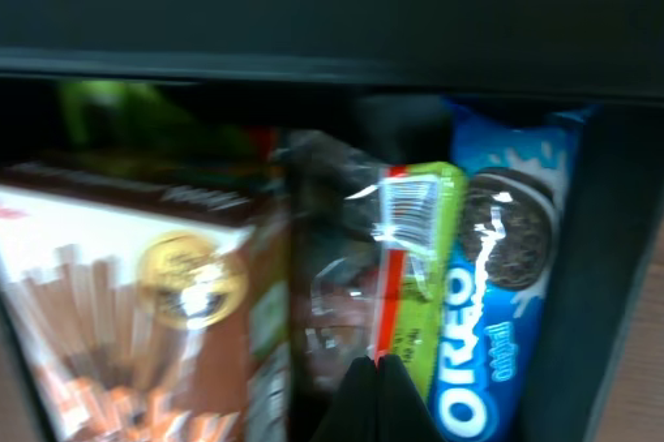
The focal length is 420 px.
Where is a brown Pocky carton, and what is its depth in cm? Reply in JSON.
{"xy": [137, 265], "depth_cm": 10.6}
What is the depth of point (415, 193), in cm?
16.1
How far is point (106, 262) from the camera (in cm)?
10.6
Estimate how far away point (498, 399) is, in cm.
18.0
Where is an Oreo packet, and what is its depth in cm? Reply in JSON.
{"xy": [514, 162], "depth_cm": 13.4}
